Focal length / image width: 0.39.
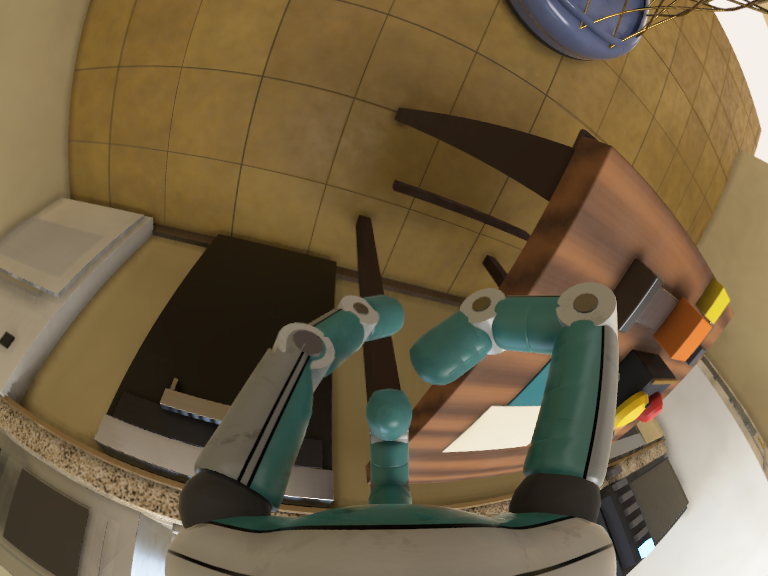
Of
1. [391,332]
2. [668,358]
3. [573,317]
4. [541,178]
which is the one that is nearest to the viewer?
[573,317]

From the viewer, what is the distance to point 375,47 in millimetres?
687

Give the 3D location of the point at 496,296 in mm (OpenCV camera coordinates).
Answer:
(36, 3, 91)

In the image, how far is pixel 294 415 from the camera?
6.2cm

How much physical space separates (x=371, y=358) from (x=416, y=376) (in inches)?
15.04

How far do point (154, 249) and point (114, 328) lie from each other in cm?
39.4

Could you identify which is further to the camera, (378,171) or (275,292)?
(378,171)

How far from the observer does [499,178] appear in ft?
3.20

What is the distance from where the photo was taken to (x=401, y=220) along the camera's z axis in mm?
1041

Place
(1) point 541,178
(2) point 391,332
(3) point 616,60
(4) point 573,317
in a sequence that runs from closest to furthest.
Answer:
(4) point 573,317, (2) point 391,332, (1) point 541,178, (3) point 616,60

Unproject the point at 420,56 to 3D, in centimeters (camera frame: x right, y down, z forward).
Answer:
(11.1, -70.6, 71.3)

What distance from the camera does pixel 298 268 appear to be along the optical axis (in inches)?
37.22

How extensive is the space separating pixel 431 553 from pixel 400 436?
101mm

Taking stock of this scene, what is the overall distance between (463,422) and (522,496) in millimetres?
246

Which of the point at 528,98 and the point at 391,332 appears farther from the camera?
the point at 528,98

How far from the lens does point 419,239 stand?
1.09 metres

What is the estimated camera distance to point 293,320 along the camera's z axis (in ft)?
2.46

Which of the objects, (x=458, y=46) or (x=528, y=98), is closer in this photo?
(x=458, y=46)

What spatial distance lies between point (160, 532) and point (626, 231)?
0.94m

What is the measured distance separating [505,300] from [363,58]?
93.2cm

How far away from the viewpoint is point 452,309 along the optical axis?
120.7cm

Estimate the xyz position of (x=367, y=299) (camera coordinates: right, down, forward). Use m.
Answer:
(-0.007, 0.005, 0.120)

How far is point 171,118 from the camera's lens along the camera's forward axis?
70.6cm
